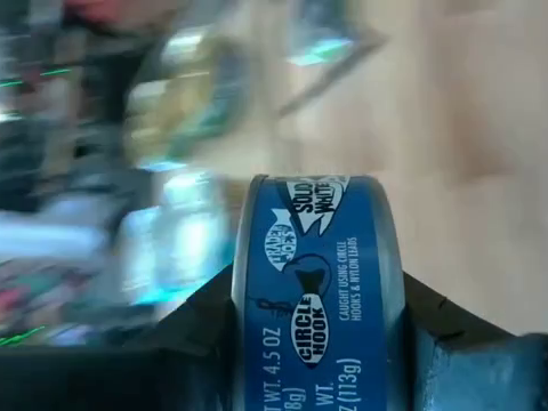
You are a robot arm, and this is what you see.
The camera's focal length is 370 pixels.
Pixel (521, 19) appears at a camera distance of 27.1 centimeters.
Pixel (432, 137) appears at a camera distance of 31.7 centimeters.
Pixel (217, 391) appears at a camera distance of 6.3 centimeters.
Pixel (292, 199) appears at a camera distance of 9.1 centimeters.
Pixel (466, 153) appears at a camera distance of 29.1 centimeters.
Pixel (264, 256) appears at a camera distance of 8.2 centimeters.
